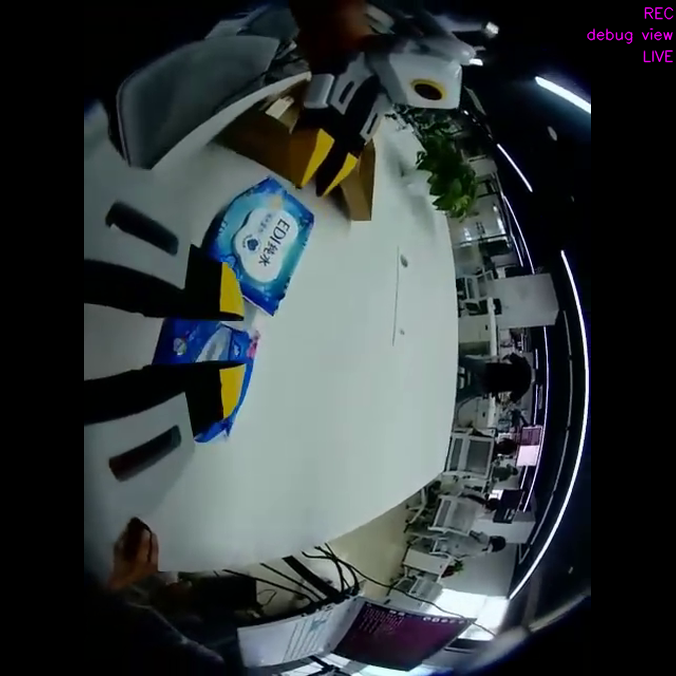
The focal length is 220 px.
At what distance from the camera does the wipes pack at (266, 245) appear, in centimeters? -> About 24.4 cm.
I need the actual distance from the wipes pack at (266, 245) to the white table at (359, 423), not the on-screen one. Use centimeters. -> Best guess: 33.9 cm.
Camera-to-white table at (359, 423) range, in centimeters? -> Around 40.1 cm.
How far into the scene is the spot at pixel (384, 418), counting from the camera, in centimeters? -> Somewhere near 46.2 cm.
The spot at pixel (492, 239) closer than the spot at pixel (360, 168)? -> no
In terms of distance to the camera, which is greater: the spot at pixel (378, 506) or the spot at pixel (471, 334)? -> The spot at pixel (471, 334) sits farther back.
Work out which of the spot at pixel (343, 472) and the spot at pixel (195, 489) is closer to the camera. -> The spot at pixel (195, 489) sits closer.
